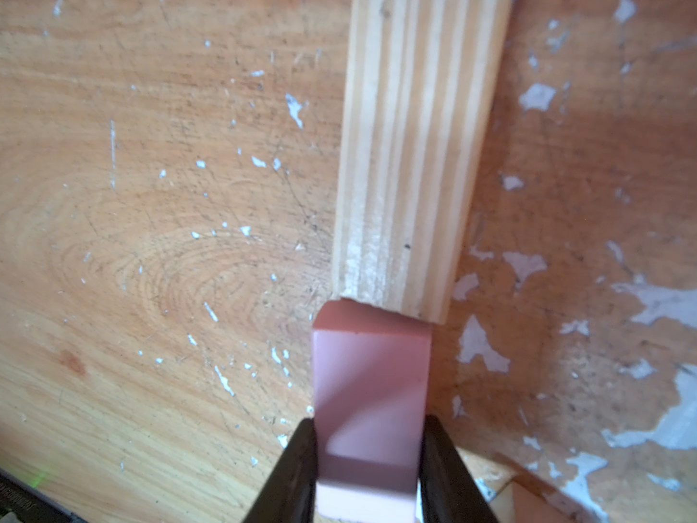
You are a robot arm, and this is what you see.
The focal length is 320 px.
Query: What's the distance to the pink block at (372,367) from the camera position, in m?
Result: Roughly 0.080 metres from the viewpoint.
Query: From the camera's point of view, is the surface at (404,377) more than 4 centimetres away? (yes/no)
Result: Yes.
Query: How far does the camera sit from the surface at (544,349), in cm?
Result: 8.1 centimetres, roughly.
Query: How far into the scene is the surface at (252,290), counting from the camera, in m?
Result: Maybe 0.111 metres.
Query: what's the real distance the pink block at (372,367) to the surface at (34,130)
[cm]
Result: Around 14.8 centimetres.
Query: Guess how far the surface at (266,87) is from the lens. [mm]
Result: Looks like 88 millimetres.
